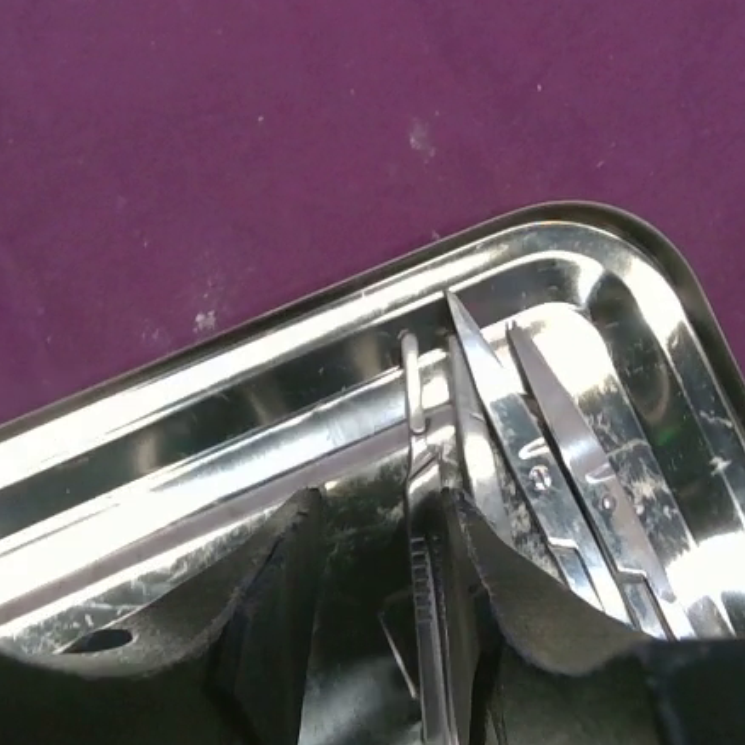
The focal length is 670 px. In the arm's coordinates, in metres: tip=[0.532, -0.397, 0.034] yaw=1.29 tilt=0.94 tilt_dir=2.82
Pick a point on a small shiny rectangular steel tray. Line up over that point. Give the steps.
Small shiny rectangular steel tray: pixel (28, 536)
Going straight down, the gripper lands at: (382, 497)
Error right in the picture ~ -0.080 m
Error up in the picture ~ -0.008 m
Picture right, in the arm's axes = (cos(yaw), sin(yaw)) = (cos(1.29), sin(1.29)) = (0.277, 0.961)
Picture up, in the arm's axes = (-sin(yaw), cos(yaw)) = (-0.961, 0.277)
Move = error right * picture right + error up * picture up = -0.080 * (0.277, 0.961) + (-0.008) * (-0.961, 0.277) = (-0.014, -0.079) m
Goal = tip + move = (0.532, -0.397) + (-0.014, -0.079) = (0.518, -0.476) m
Length of the move = sqrt((-0.014)**2 + (-0.079)**2) = 0.080 m
Already lined up (within 0.02 m)? 0.080 >= 0.02, so no
